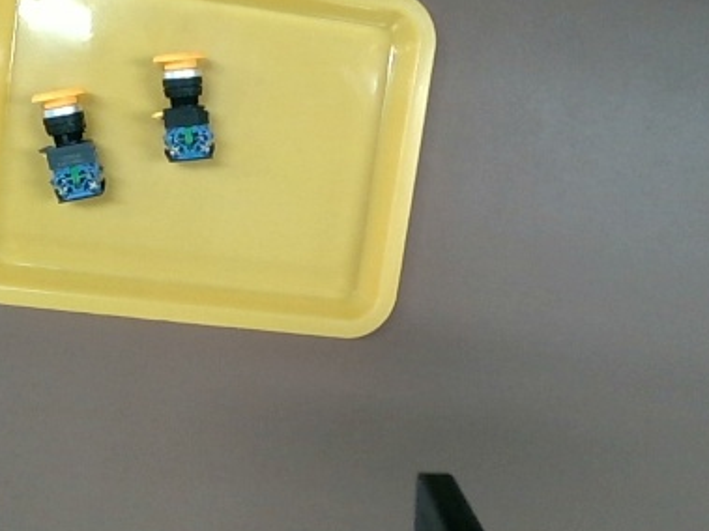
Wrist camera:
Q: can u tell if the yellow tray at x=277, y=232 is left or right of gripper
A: Looks like right.
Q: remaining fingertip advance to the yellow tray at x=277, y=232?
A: Roughly 41.2cm.
